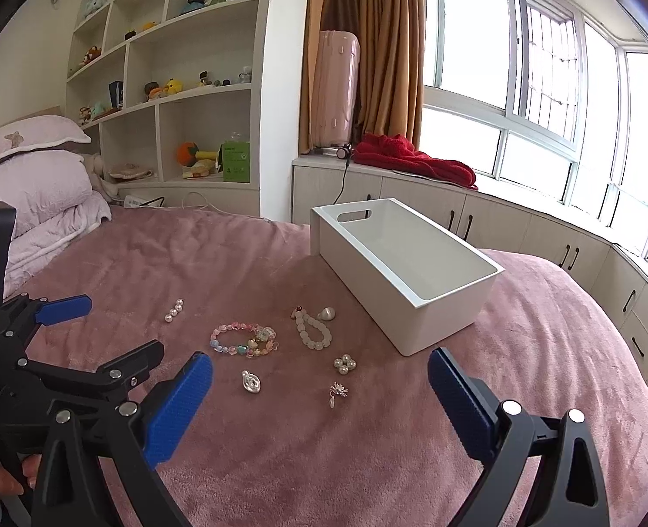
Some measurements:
- How far is the surface at x=302, y=179 from where the picture was taken?
[A] 627 mm [B] 1047 mm [C] 1746 mm
- B
- How far is the surface at x=218, y=388 from where the picture was taken?
[A] 268 mm [B] 149 mm
- A
- How far is the surface at x=445, y=110 from where the picture was taken?
[A] 1272 mm [B] 620 mm
- A
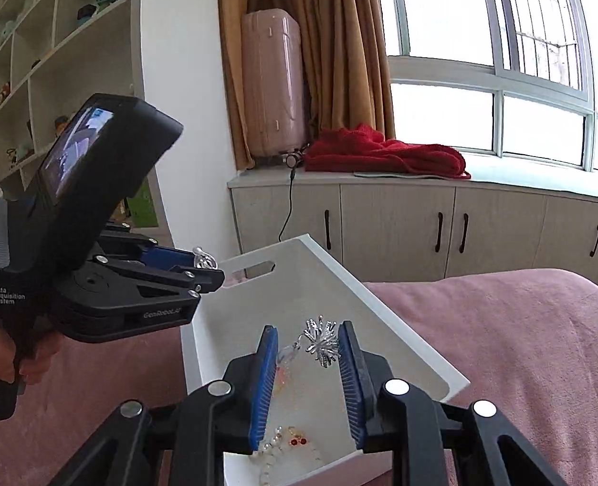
- How far is the surface at x=309, y=128 from where the picture was taken?
[A] 1154 mm [B] 1818 mm
- A
- How far is the surface at x=528, y=97 from where the picture was taken?
[A] 1010 mm [B] 566 mm
- A
- How far is the surface at x=70, y=325 from where the picture was taken?
[A] 51 mm [B] 164 mm [C] 92 mm
- C
